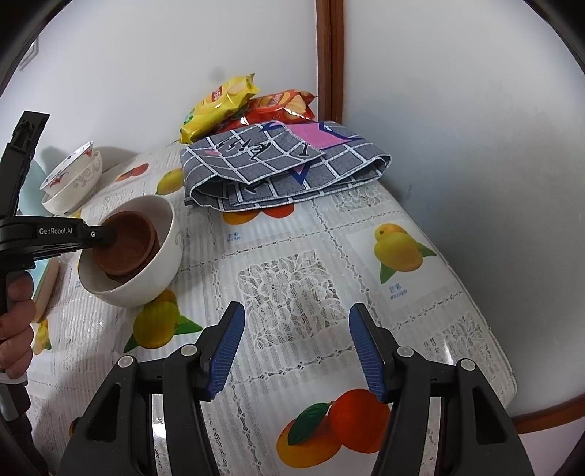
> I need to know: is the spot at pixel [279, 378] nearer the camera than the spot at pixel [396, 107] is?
Yes.
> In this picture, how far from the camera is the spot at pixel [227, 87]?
34.1 centimetres.
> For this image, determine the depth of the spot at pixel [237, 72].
40.6 centimetres.
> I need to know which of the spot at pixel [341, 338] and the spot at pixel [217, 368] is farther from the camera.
The spot at pixel [341, 338].
